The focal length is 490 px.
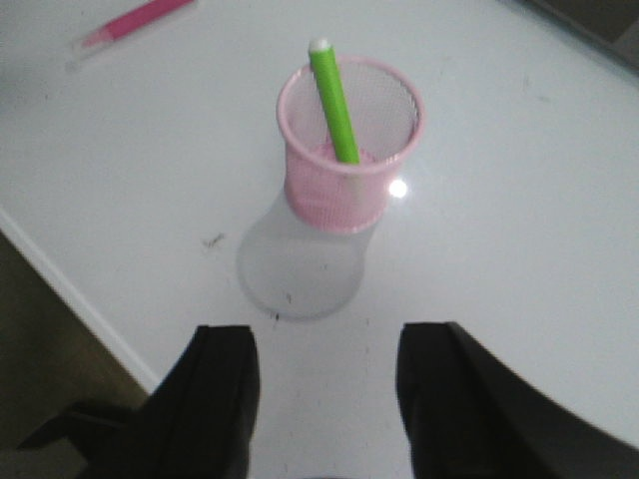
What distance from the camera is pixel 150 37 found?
43.7 centimetres

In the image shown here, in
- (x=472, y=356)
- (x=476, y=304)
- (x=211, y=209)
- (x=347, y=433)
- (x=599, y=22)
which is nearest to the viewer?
(x=472, y=356)

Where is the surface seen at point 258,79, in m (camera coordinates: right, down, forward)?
(-0.056, -0.129, 0.423)

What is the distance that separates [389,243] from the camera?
36.3 centimetres

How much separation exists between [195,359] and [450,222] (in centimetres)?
30.2

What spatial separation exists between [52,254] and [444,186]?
0.965 ft

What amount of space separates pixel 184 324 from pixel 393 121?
0.20m

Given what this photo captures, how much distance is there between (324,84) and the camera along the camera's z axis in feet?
0.98

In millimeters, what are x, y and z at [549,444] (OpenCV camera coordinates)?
(33, 31, 72)

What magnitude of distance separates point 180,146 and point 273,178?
3.13 inches

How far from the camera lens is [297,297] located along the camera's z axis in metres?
0.34

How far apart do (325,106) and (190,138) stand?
0.14m

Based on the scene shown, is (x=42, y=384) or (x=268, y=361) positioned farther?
(x=42, y=384)

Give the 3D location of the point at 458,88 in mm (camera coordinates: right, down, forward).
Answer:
(118, -123, 428)

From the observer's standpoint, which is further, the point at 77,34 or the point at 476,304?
the point at 77,34

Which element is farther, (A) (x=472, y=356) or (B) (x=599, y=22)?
(B) (x=599, y=22)

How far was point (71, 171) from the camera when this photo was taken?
1.235ft

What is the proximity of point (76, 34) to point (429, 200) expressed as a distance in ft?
1.11

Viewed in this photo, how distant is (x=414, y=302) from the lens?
1.132 feet

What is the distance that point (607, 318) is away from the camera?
34.6 cm

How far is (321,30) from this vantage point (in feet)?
1.48

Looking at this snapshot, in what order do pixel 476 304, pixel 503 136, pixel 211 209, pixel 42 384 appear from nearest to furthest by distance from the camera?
1. pixel 476 304
2. pixel 211 209
3. pixel 503 136
4. pixel 42 384

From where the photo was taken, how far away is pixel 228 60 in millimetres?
430
